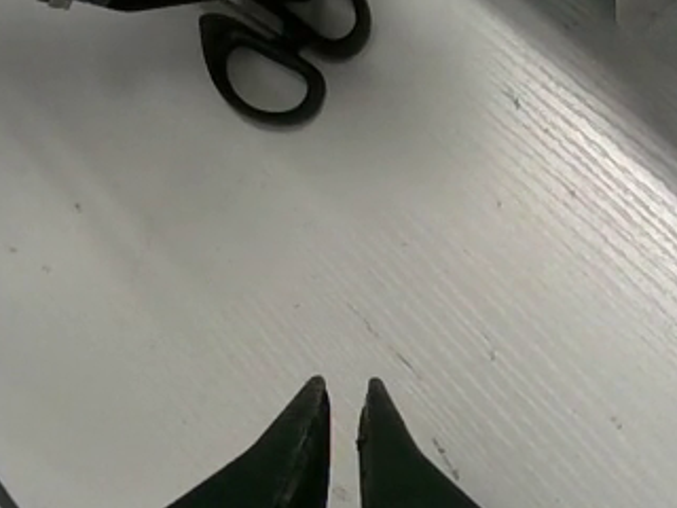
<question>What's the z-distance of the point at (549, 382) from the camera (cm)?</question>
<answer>27.1 centimeters</answer>
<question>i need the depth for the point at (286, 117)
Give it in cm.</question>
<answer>31.4 centimeters</answer>
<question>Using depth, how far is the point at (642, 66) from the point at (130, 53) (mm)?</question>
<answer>198 millimeters</answer>
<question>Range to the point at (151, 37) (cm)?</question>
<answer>34.1 centimeters</answer>
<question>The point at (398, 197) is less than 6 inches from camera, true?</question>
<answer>No</answer>
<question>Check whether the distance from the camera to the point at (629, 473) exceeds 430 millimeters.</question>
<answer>No</answer>
